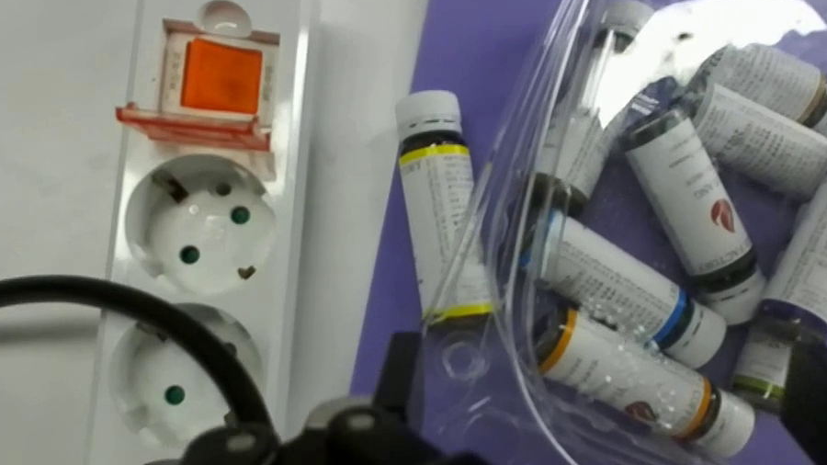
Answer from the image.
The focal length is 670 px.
I'd like to know the width of the orange switch. Tell me briefly.

Somewhere near 2.1 centimetres.

Distance of the orange switch from the lens? Tell me briefly.

Its depth is about 19.9 centimetres.

Guess how far the white power strip is from the lens. Tell me briefly.

20.7 centimetres, roughly.

